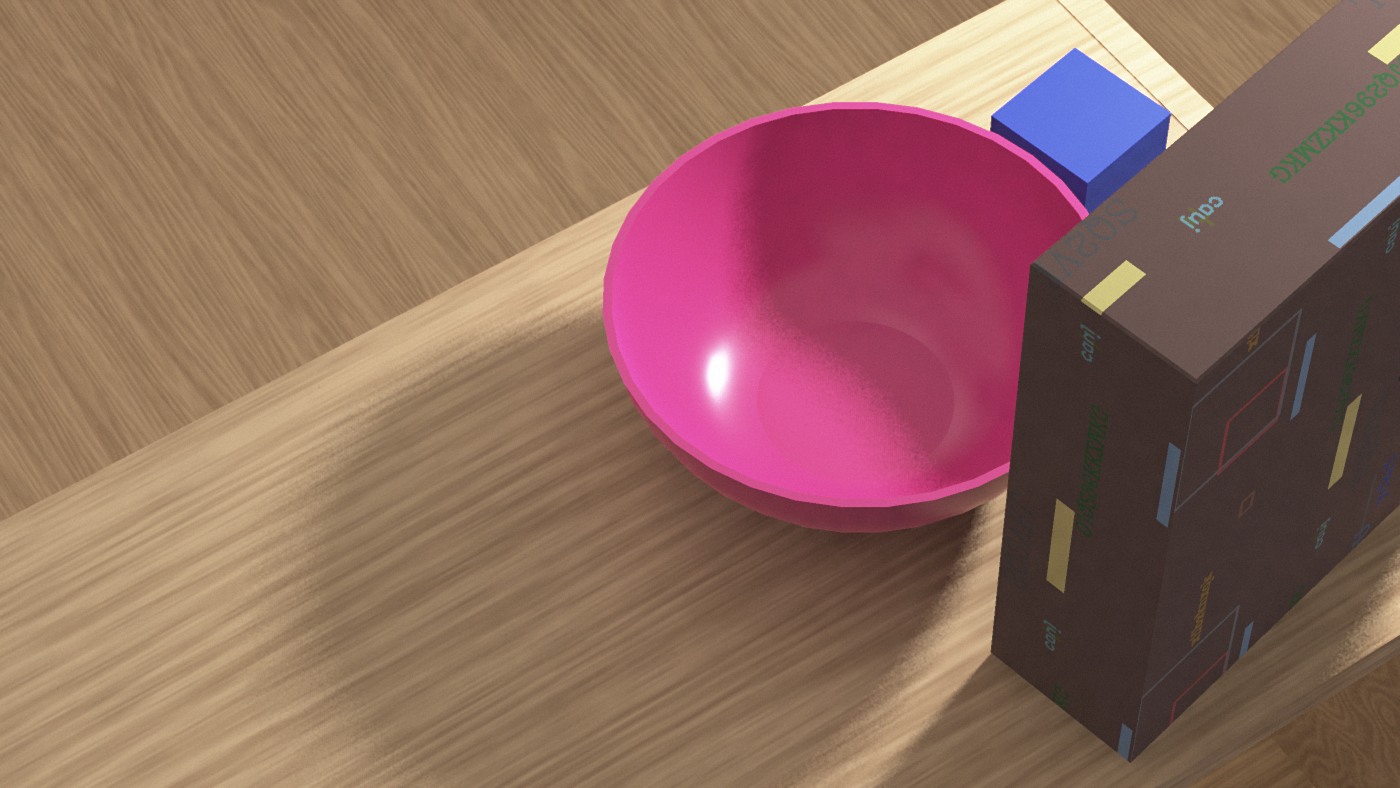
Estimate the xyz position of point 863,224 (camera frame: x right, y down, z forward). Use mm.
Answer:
(55, -57, 1122)

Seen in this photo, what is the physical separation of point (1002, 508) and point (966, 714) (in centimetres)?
7.8

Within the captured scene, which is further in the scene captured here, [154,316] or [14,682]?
[154,316]

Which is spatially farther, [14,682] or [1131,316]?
[14,682]

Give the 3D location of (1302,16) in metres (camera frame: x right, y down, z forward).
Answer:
(0.536, -0.336, 2.977)

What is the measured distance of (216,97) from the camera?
2940mm

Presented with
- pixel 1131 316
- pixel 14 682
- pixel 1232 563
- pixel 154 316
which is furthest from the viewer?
pixel 154 316

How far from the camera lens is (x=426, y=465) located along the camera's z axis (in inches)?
42.97

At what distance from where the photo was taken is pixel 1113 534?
943mm

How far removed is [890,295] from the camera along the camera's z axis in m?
1.122

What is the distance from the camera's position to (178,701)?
104.0cm

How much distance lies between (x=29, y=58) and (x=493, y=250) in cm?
47.7

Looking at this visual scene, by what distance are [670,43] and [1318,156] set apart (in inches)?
82.09

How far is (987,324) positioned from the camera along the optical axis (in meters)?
1.108

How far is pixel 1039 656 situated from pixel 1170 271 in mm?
178

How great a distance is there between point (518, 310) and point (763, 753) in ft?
0.626

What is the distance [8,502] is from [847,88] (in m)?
1.630

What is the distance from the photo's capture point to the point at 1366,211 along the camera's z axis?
89.6 cm

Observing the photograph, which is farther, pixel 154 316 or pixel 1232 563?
pixel 154 316

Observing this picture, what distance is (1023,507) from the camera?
972 millimetres

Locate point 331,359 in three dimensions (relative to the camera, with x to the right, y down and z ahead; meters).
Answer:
(-0.123, -0.012, 1.118)

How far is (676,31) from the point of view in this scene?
2978 millimetres

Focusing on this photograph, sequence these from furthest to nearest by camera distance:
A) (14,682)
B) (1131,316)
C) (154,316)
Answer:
(154,316) > (14,682) > (1131,316)
